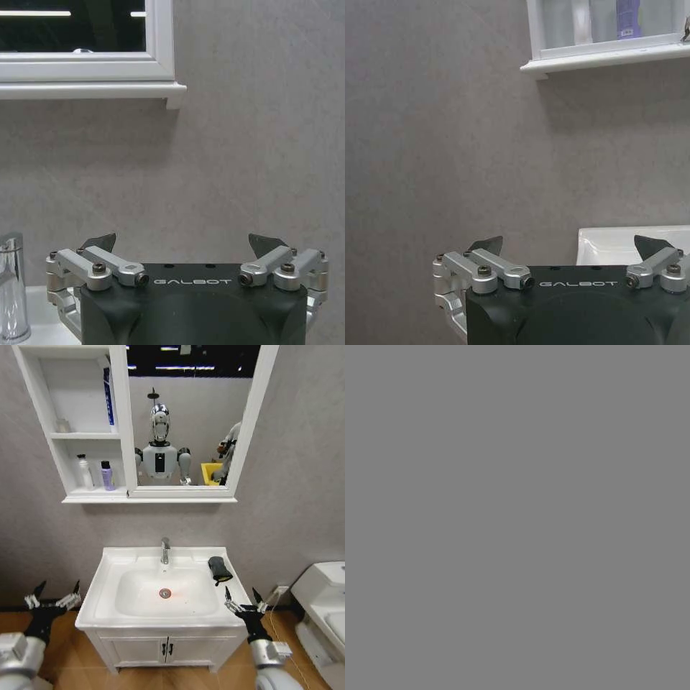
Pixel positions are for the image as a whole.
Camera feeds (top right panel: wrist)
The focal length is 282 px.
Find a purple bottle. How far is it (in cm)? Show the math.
Location: (629, 17)
Edges: (617, 19), (638, 19)
Span in pixels = 638 - 617 = 21 px
True span ≈ 4.0 cm
Distance from the camera = focal length × true span / span in pixels = 282 × 4.0 / 21 = 53.7 cm
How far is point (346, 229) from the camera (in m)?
0.813
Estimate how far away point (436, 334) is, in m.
0.857
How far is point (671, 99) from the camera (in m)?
0.610
